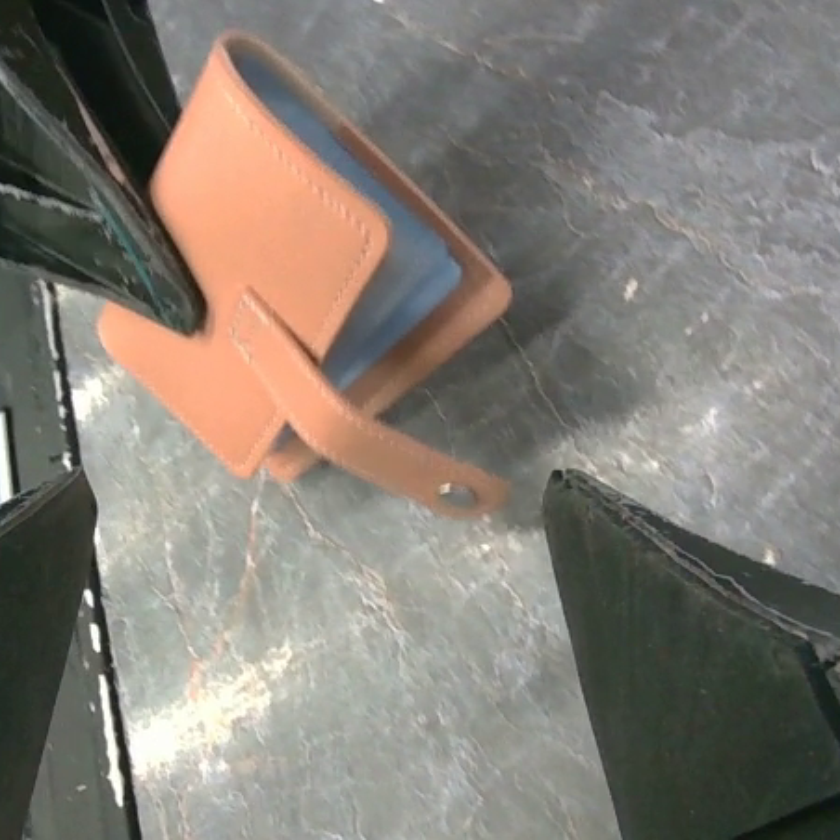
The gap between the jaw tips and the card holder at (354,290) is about 43 mm.
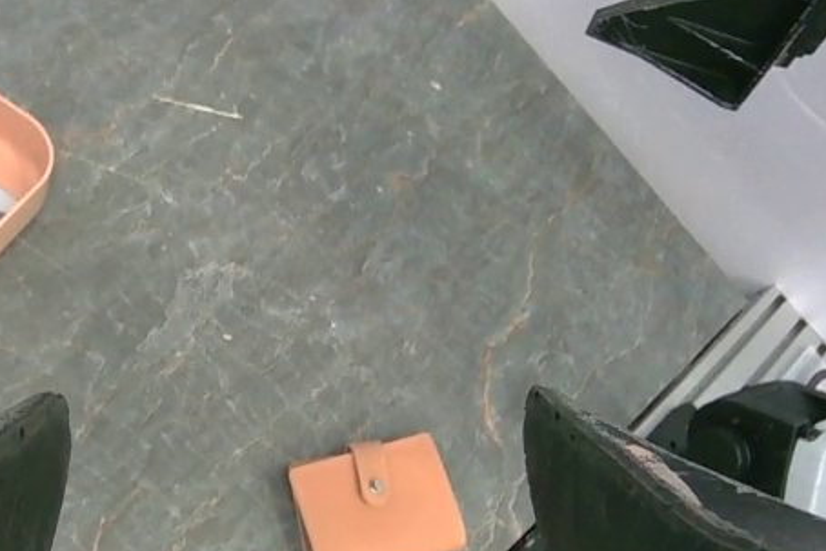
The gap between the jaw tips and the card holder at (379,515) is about 353 mm.
